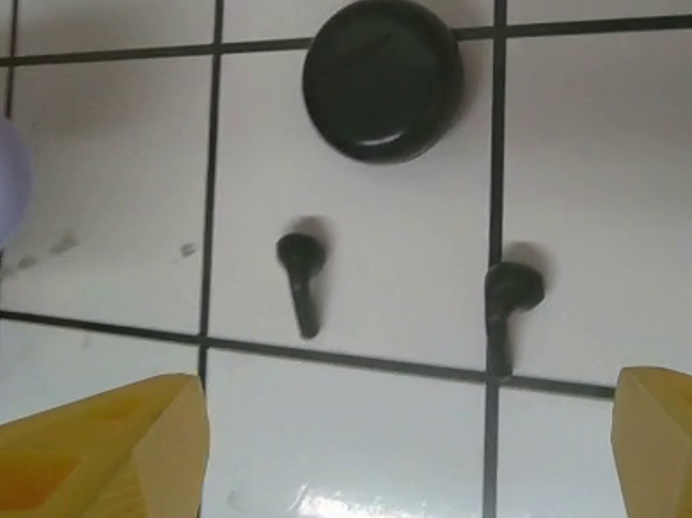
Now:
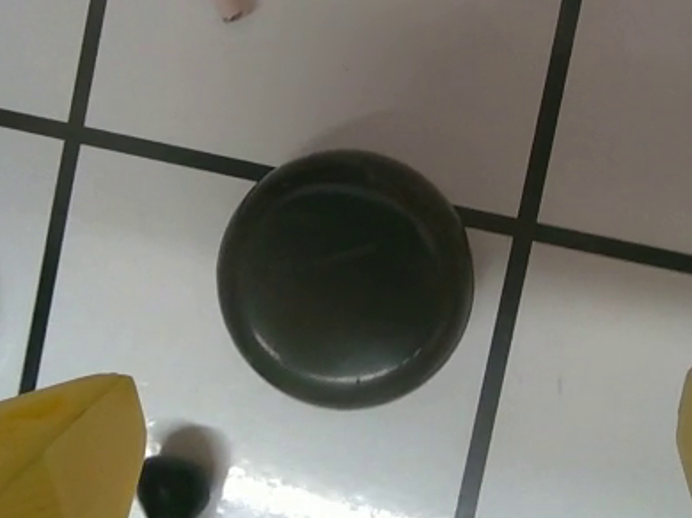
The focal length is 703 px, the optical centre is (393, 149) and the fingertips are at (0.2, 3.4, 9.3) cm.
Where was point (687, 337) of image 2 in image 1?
[623, 77]
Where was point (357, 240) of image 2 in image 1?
[377, 48]
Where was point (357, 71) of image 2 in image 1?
out of view
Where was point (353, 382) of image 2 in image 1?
[391, 140]
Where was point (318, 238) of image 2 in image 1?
[354, 53]
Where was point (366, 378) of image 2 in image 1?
[398, 136]
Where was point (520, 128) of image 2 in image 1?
out of view
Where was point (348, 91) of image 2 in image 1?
out of view
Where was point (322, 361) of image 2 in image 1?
[369, 131]
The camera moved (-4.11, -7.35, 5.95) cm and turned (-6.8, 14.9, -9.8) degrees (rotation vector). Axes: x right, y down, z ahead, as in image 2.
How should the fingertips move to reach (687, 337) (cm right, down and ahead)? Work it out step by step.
In image 1: (623, 77)
Lens distortion: small
With the camera's turn undone = (623, 77) rotated by (6.8, -14.9, 9.8) degrees = (451, 21)
Disparity in y = 21 - 337 = -316 px
Pixels from centre = 21 - 149 = -128 px
Depth = (focal length * move down - pixels from centre * move ahead) / disparity = (703 * (-7.35) - (-128) * 5.95) / (-316) = (-5167.05 - (-761.6)) / (-316) = -4405.45 / (-316) = 13.9 cm
Right of the camera = (x - centre x) * depth / focal length = (687 - 393) * 13.9 / 703 = 5.8 cm
Down from the camera = (y - centre y) * depth / focal length = (337 - 149) * 13.9 / 703 = 3.7 cm
From the fingertips = (right, down, depth) - fingertips = (5.8, 3.7, 13.9) - (0.2, 3.4, 9.3) = (5.6, 0.3, 4.6) cm
If I closed now, would that point be between the fingertips? no
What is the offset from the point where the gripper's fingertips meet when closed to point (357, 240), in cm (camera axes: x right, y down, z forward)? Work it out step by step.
In image 1: (377, 48)
Lens distortion: small
With the camera's turn undone = (377, 48) rotated by (6.8, -14.9, 9.8) degrees = (213, -62)
Disparity in y = -62 - 240 = -302 px
Pixels from centre = -62 - 149 = -211 px
Depth = (focal length * move down - pixels from centre * move ahead) / disparity = (703 * (-7.35) - (-211) * 5.95) / (-302) = (-5167.05 - (-1255.45)) / (-302) = -3911.6 / (-302) = 13.0 cm
Right of the camera = (x - centre x) * depth / focal length = (357 - 393) * 13.0 / 703 = -0.7 cm
Down from the camera = (y - centre y) * depth / focal length = (240 - 149) * 13.0 / 703 = 1.7 cm
From the fingertips = (right, down, depth) - fingertips = (-0.7, 1.7, 13.0) - (0.2, 3.4, 9.3) = (-0.9, -1.7, 3.7) cm
If I closed now, would that point be between the fingertips? no
